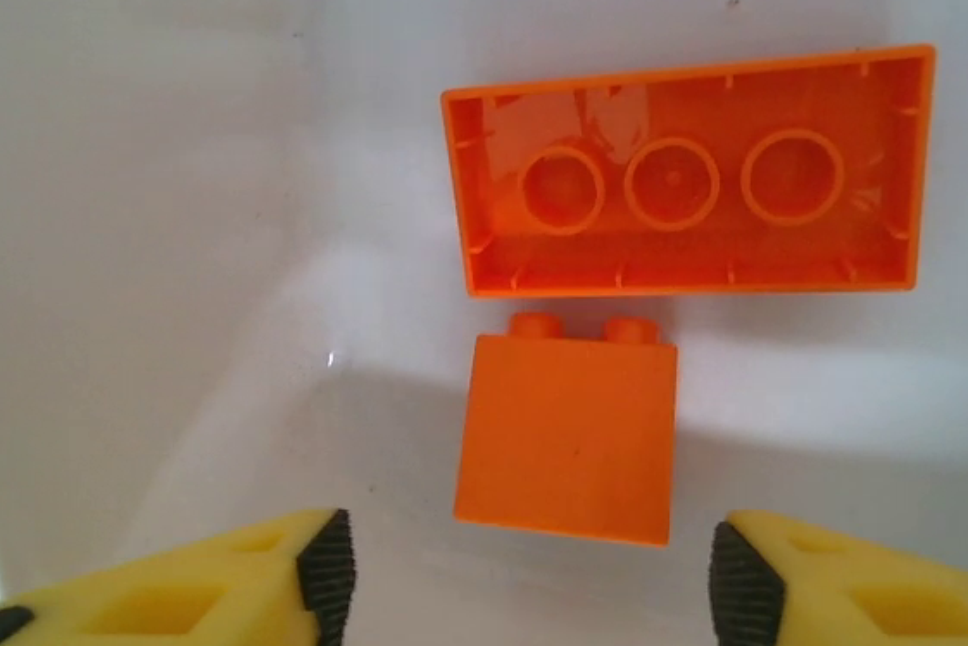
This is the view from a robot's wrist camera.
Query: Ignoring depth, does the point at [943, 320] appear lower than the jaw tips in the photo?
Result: No.
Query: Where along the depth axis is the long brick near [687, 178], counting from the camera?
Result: About 0.097 m from the camera.
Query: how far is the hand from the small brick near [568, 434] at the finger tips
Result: It measures 0.016 m.
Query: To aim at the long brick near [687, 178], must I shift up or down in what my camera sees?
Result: Head up to aim at the long brick near [687, 178].
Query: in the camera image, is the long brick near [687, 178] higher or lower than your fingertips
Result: The long brick near [687, 178] is higher in the camera image.
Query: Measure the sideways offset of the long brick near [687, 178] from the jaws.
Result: Approximately 0.022 m to the right.
